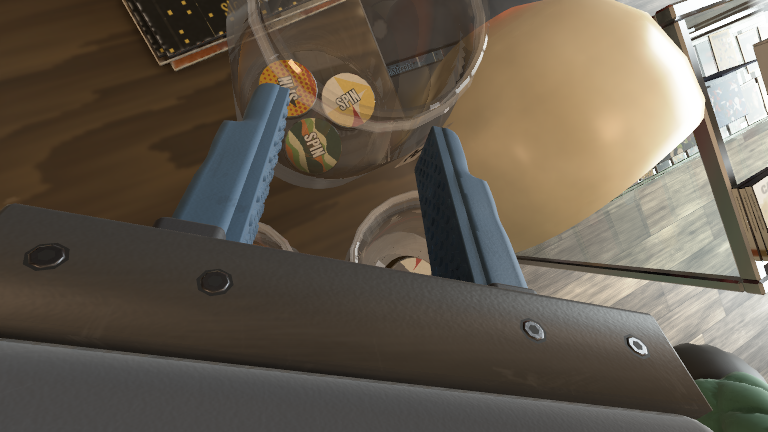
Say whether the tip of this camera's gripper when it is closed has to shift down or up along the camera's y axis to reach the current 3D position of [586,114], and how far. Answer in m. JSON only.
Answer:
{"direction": "up", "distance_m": 0.060}

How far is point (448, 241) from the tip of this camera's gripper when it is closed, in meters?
0.060

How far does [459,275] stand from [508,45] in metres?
0.360

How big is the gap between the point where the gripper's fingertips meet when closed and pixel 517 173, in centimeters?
27.2

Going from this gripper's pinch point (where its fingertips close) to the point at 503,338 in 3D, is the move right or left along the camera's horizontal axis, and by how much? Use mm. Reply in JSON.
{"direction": "right", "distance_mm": 29}

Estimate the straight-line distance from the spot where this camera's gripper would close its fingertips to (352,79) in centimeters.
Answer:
28.6

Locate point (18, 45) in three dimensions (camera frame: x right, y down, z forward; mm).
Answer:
(-303, -141, 344)

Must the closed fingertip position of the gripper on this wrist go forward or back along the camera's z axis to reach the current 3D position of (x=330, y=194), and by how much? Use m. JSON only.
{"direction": "forward", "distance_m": 0.271}

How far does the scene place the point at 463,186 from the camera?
0.121 m

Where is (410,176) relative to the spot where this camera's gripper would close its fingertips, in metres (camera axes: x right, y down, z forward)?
(0.038, -0.012, 0.298)

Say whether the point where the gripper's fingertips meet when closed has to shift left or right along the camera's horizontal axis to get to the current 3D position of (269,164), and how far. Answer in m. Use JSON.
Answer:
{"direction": "left", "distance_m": 0.022}

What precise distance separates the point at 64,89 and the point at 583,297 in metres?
1.838

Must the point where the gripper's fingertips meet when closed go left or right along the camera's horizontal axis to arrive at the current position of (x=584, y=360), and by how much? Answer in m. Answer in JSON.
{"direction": "right", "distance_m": 0.042}

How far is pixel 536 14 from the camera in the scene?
420 millimetres

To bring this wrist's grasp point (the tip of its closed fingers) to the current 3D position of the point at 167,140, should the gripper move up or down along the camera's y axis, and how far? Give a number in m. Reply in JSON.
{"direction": "up", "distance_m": 0.038}

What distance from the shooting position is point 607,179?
0.372 metres

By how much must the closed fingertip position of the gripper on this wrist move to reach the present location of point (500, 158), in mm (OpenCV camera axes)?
(119, -24, 241)

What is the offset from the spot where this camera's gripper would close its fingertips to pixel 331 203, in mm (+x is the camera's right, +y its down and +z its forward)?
(-43, 18, 271)

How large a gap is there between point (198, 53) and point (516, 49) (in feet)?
0.973

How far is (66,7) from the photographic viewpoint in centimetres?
35.5
